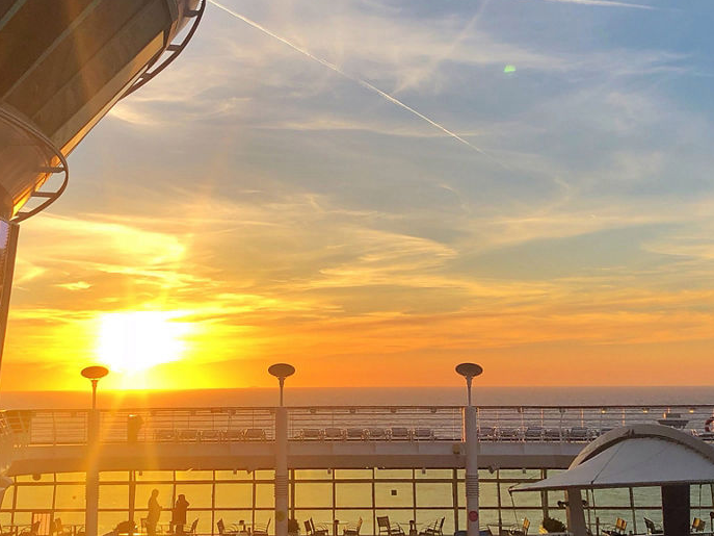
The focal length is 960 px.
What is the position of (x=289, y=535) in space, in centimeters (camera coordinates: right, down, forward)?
(-215, 840, 3103)

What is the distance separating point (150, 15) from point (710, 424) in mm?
30615

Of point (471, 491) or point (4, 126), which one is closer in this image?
point (4, 126)

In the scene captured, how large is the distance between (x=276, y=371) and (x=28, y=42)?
63.1 feet

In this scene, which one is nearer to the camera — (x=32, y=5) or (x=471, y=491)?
(x=32, y=5)

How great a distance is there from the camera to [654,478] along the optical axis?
59.9 feet

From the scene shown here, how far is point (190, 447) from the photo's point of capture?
3296 cm

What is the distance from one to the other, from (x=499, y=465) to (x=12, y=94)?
21.9 metres

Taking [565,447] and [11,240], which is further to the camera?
[565,447]

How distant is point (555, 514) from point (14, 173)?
175 ft

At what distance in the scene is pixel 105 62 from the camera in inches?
722

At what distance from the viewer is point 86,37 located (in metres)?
17.0

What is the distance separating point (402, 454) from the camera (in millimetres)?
33134

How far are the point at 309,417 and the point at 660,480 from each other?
59.1ft

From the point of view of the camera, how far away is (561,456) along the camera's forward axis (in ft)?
109

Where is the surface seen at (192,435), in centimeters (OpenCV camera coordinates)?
(-577, 583, 3407)

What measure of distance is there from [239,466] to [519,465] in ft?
31.0

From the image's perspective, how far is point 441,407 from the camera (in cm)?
3071

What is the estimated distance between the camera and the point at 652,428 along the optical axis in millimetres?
20092

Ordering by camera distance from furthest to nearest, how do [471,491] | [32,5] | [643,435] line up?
[471,491]
[643,435]
[32,5]

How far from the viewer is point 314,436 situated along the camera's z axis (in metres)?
34.9

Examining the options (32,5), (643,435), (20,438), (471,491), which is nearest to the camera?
(32,5)

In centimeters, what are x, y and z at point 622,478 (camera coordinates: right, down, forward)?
(485, 383, 1814)
